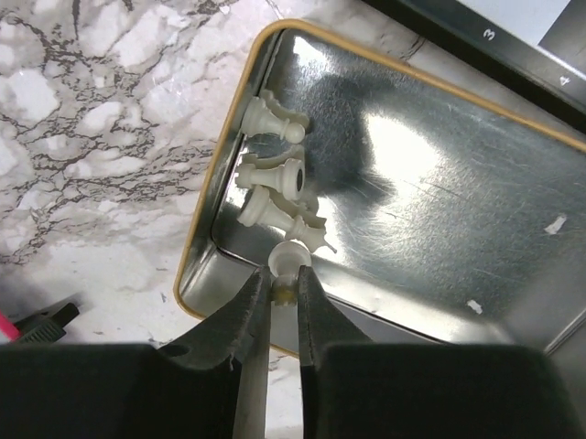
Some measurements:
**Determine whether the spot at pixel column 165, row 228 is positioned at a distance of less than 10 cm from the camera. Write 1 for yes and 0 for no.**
0

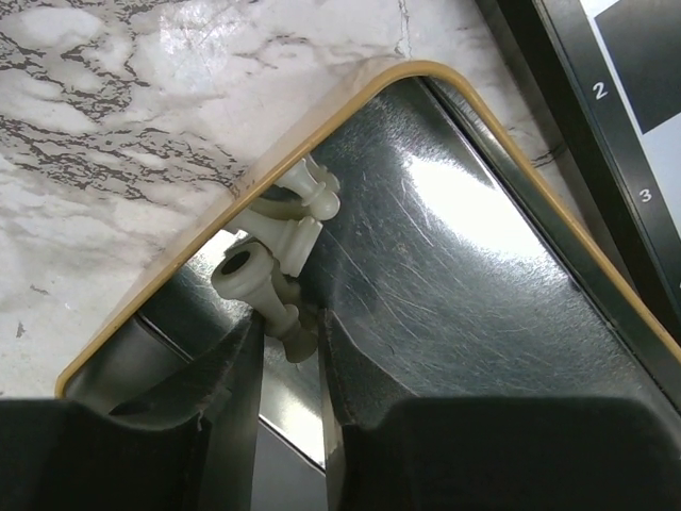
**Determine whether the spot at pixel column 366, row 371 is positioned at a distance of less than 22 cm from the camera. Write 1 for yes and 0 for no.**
1

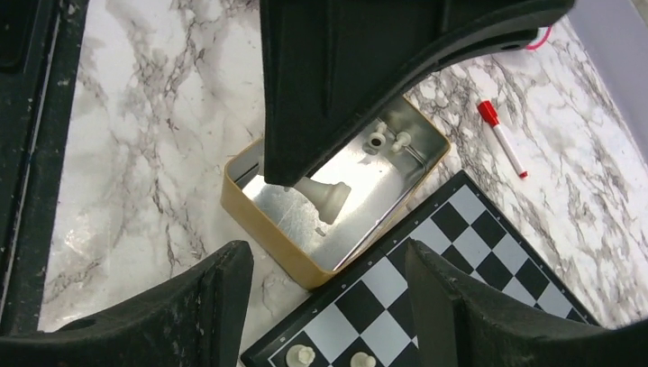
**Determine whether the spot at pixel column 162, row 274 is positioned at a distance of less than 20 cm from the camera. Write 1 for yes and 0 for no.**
0

